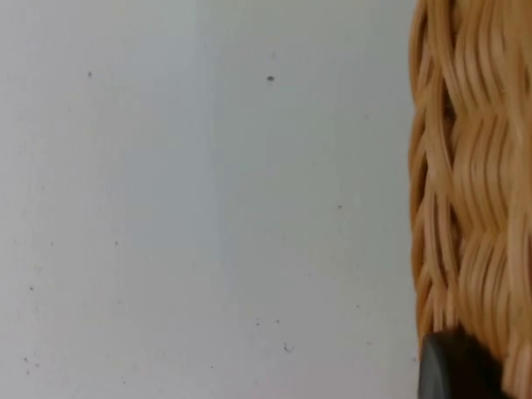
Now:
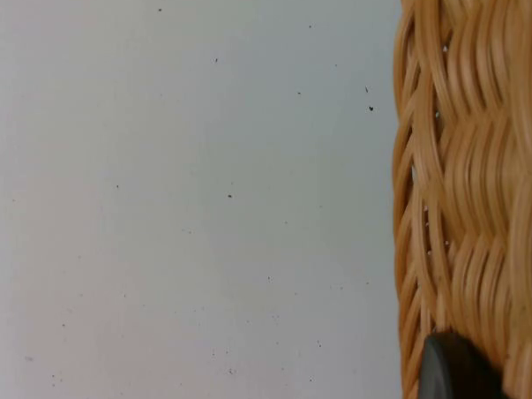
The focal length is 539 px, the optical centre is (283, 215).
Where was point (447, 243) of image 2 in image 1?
moved
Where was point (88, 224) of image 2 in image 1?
[46, 138]
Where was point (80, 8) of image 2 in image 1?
out of view
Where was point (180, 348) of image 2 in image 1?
[203, 317]
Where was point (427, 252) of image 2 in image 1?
moved
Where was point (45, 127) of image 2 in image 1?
out of view
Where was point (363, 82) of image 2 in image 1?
out of view
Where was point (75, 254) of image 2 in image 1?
[31, 185]
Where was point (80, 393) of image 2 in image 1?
[61, 384]
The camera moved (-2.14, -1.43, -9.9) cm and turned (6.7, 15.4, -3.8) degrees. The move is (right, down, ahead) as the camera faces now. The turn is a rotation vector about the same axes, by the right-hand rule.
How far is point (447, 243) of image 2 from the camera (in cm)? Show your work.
Match in image 1: it moved, so can't triangulate
Estimated depth ≈ 11.5 cm
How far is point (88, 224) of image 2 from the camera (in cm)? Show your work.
Match in image 1: (46, 138)
Lens distortion: small
With the camera's turn undone = (46, 138) rotated by (-6.7, -15.4, 3.8) degrees = (-146, 171)
Disparity in x = -146 − 88 = -234 px
Pixels from centre = -146 − 283 = -429 px
Depth = (focal length × move right − pixels from centre × move ahead) ÷ disparity = (539 × (-2.14) − (-429) × (-9.9)) ÷ (-234) = (-1153.46 − 4247.1) ÷ (-234) = -5400.56 ÷ (-234) = 23.1 cm
